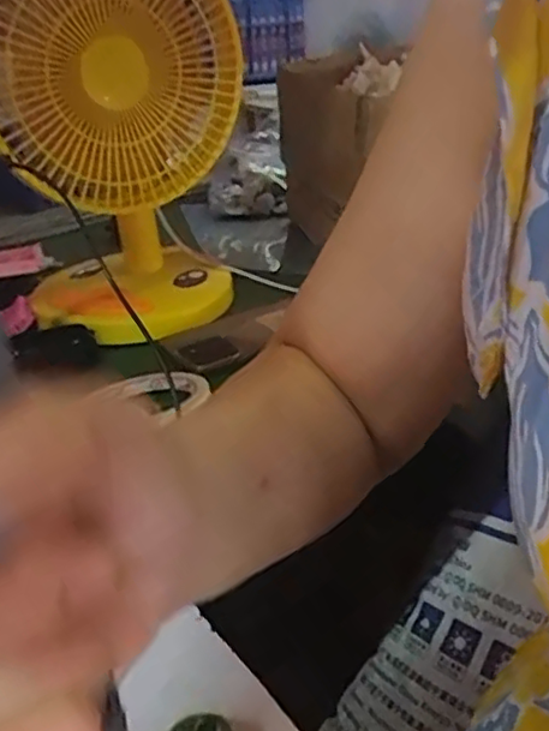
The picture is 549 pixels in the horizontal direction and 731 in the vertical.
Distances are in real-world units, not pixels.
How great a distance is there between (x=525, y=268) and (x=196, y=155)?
473mm

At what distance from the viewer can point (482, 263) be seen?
0.259 metres

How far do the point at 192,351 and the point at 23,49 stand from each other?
0.260 meters

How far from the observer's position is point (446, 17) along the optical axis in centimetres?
28.5

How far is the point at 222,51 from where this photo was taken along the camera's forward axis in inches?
24.07

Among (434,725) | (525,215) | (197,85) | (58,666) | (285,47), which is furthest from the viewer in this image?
(285,47)

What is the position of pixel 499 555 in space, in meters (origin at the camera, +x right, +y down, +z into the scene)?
(0.266, 0.225, 0.880)

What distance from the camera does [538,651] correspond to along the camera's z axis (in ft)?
1.462

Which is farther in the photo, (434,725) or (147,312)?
(434,725)

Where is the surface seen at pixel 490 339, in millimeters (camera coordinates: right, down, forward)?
(79, -10, 270)

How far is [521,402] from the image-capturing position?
257 mm

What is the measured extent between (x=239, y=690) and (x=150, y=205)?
0.443 m

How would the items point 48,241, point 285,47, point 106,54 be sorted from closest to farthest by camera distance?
point 106,54
point 48,241
point 285,47

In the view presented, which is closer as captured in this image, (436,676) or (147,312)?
(147,312)

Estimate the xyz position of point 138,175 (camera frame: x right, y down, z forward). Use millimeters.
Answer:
(-115, -160, 625)

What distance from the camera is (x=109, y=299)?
687 mm

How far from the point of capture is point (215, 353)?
615 mm

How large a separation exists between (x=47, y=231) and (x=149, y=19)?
17.79 inches

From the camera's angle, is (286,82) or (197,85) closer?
(197,85)

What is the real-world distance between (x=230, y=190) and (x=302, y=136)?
0.169 metres

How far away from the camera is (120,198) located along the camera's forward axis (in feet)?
2.060

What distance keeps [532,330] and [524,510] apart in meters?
0.062

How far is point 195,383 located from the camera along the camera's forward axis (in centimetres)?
55.5
